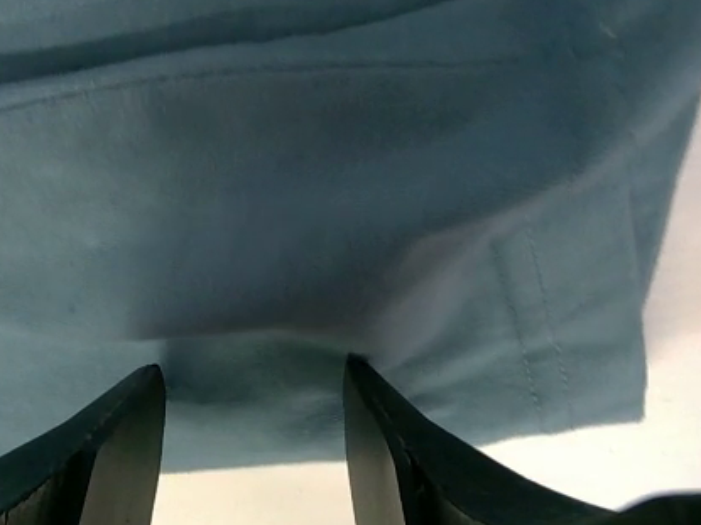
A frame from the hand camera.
Am I, at my fingertips, closer than 10 centimetres to the cloth @ (73, 132)?
Answer: Yes.
